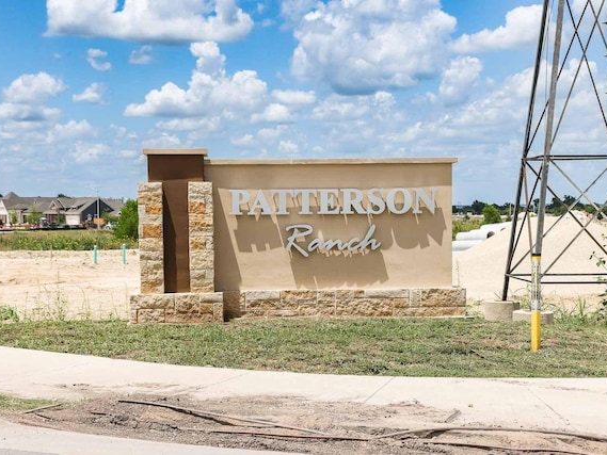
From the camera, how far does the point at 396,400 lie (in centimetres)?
964

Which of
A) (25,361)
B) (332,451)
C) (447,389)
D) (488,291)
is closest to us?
(332,451)

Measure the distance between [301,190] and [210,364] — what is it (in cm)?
588

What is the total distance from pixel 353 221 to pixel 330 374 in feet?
21.3

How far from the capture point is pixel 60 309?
63.4 ft

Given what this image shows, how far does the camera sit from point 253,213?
1734cm

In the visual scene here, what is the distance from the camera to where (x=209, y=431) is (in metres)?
8.44

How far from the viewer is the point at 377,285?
17.5 m

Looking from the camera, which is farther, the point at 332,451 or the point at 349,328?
the point at 349,328

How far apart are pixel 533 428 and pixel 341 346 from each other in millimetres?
5607

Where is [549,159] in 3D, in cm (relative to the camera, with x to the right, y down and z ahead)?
(456, -126, 1571)

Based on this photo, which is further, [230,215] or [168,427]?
[230,215]

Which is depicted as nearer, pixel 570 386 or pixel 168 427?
pixel 168 427

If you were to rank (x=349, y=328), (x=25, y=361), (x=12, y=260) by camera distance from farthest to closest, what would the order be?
(x=12, y=260), (x=349, y=328), (x=25, y=361)

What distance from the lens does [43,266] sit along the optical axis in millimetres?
37936

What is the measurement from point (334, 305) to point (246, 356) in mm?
4732

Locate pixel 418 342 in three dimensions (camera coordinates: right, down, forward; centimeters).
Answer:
(187, 187, 1382)

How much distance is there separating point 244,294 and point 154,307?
5.99 ft

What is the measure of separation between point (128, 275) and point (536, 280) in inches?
920

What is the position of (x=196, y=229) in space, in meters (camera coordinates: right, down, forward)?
(-2.11, 0.04, 16.90)

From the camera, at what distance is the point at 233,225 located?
17.3 m

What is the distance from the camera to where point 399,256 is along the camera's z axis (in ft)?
57.4

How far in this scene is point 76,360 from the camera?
12.7 meters
